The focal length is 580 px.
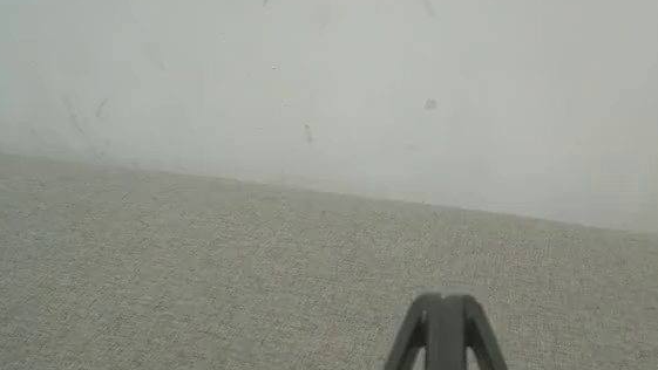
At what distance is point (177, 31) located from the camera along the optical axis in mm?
609

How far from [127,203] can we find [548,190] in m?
0.379

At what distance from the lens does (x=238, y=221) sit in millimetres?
438

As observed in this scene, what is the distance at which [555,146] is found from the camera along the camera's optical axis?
0.537 m

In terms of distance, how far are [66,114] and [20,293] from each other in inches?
15.47

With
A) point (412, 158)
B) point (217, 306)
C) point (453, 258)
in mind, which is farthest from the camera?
point (412, 158)

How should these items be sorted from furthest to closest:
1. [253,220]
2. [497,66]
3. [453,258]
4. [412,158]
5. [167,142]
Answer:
1. [167,142]
2. [412,158]
3. [497,66]
4. [253,220]
5. [453,258]

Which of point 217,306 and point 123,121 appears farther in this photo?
point 123,121

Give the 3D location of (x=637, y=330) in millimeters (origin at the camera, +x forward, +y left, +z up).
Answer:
(312, -182, -86)

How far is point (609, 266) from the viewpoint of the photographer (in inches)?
14.85

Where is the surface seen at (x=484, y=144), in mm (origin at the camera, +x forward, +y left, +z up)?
(561, -153, 40)

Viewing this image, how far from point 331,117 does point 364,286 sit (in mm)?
278

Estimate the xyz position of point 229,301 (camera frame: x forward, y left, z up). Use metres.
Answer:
(0.345, 0.056, -0.067)

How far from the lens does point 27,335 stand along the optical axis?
1.071 feet

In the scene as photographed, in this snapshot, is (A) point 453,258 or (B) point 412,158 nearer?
(A) point 453,258

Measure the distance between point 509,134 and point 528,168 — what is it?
0.041 meters

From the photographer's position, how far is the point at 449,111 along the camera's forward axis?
0.555 m

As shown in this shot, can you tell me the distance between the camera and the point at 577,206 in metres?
0.560

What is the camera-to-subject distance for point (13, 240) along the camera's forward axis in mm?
413

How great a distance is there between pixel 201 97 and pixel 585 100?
0.384 meters

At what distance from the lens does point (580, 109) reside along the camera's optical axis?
51.0 centimetres

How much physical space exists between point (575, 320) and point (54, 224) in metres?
0.351

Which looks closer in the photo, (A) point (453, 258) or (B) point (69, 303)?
(B) point (69, 303)
